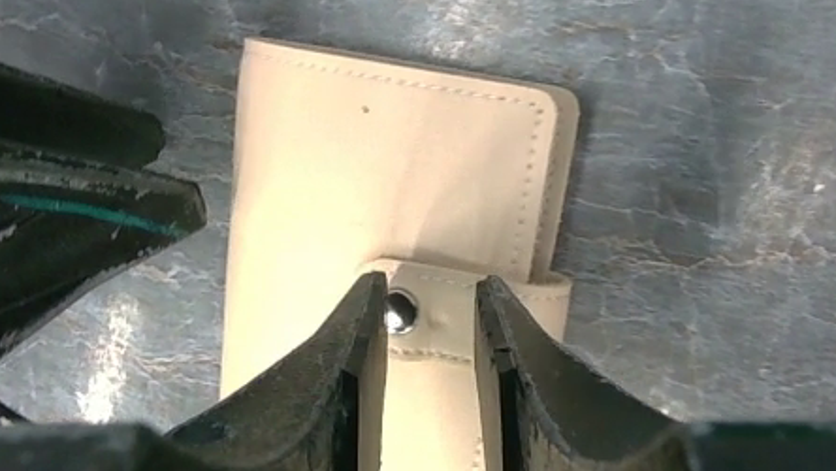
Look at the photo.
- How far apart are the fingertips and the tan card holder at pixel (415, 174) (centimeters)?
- 2.6 centimeters.
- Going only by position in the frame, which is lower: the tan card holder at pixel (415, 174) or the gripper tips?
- The gripper tips.
